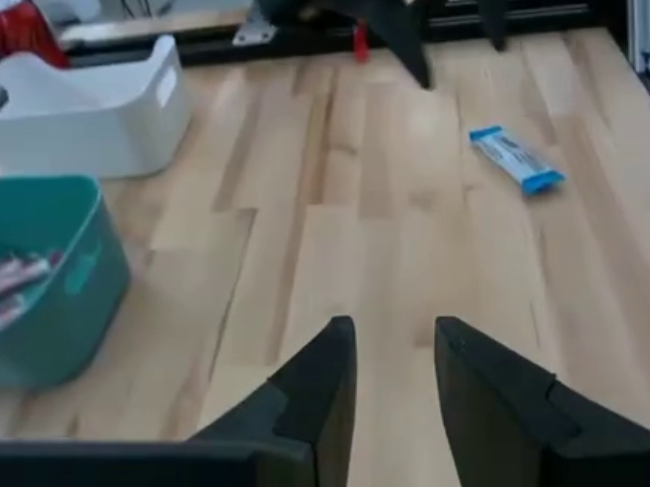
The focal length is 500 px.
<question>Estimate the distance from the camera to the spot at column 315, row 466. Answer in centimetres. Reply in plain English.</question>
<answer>Looks like 5.8 centimetres.</answer>
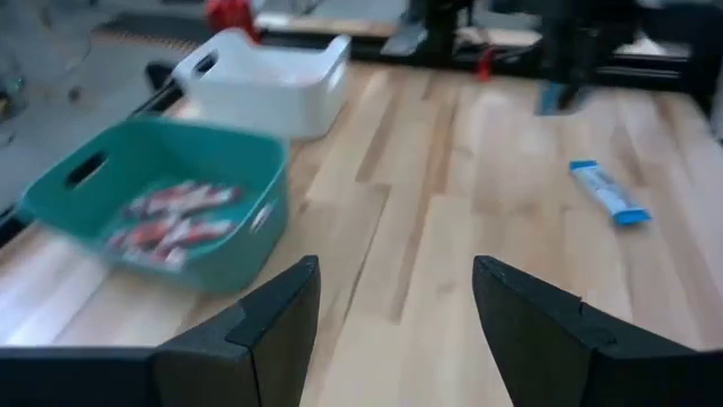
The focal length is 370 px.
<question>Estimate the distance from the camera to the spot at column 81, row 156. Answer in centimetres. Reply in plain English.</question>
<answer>Looks like 34.3 centimetres.</answer>
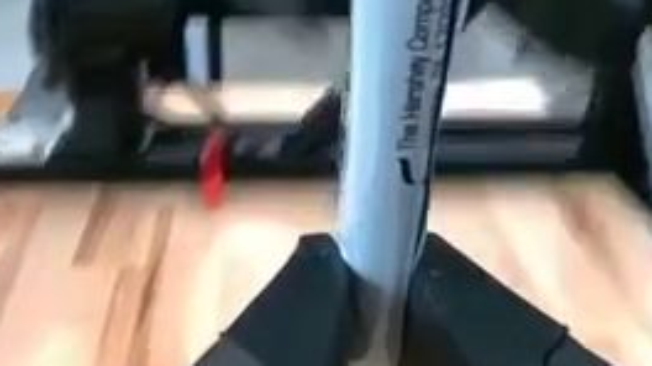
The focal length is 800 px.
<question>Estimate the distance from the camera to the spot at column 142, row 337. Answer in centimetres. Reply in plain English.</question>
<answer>Looks like 41.1 centimetres.</answer>
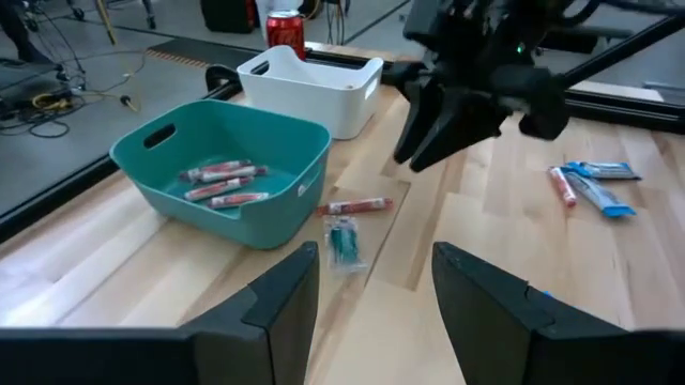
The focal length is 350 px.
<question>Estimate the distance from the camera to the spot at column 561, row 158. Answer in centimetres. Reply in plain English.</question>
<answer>Looks like 47.4 centimetres.</answer>
